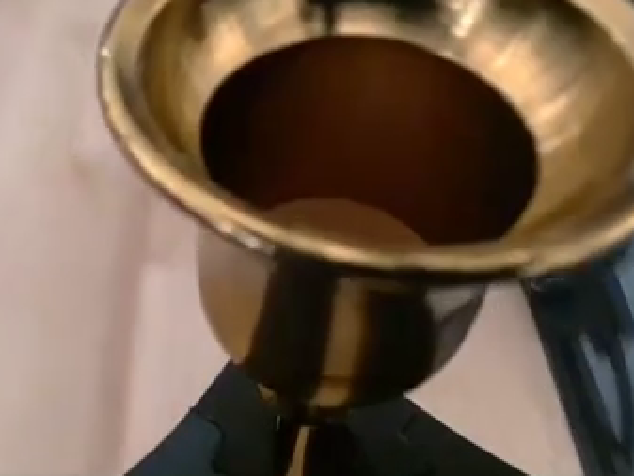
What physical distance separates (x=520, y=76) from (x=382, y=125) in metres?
0.018

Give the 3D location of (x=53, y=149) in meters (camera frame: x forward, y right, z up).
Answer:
(0.331, -0.149, 0.051)

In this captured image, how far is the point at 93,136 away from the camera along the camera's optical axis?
34.3cm

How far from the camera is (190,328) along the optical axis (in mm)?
278

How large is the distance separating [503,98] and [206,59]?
3.8cm

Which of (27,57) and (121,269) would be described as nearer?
(121,269)

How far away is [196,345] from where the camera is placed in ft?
0.898

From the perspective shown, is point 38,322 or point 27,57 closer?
point 38,322

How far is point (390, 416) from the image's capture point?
2.97 inches

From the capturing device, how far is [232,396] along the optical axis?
7.9 cm

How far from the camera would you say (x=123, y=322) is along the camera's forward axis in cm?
27.3

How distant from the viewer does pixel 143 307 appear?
280mm

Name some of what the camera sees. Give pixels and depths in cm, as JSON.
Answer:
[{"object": "cup", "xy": [333, 322], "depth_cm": 6.1}]

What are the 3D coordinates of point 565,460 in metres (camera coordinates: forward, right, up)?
(0.276, 0.106, -0.096)

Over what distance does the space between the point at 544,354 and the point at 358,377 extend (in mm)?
265

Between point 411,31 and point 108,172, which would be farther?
point 108,172

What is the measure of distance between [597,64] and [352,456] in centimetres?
5.2

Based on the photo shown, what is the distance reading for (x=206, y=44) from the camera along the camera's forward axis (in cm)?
7.5
